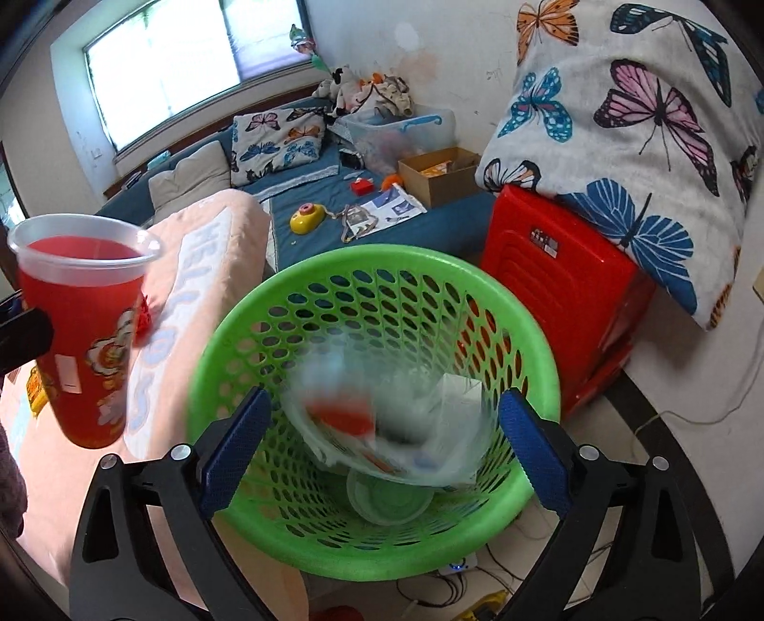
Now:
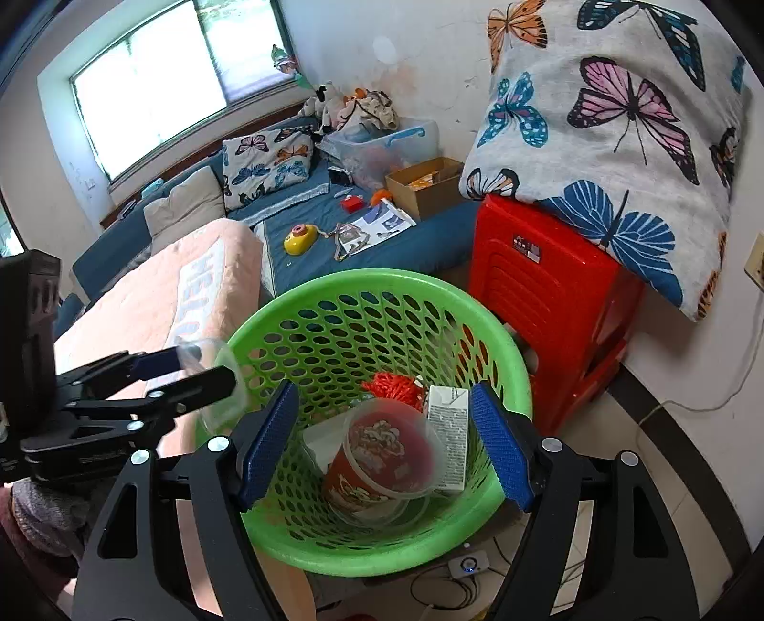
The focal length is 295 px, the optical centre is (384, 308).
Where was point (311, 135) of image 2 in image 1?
[323, 117]
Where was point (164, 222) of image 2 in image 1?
[168, 195]
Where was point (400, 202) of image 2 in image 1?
[411, 188]
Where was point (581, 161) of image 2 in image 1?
[605, 160]
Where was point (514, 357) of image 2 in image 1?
[543, 349]
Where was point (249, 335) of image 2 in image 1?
[252, 306]
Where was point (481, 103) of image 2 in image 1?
[502, 97]
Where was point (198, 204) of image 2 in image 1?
[204, 179]
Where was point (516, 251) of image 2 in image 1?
[533, 244]
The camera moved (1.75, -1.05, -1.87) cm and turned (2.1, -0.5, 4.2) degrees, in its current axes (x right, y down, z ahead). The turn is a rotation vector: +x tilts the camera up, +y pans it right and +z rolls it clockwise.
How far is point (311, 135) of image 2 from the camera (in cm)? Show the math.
In image 1: (323, 117)
Lens distortion: too large to triangulate
Estimated depth ≈ 158.6 cm
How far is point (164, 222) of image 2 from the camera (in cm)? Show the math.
In image 1: (168, 195)
Lens distortion: too large to triangulate
Estimated depth ≈ 144.3 cm
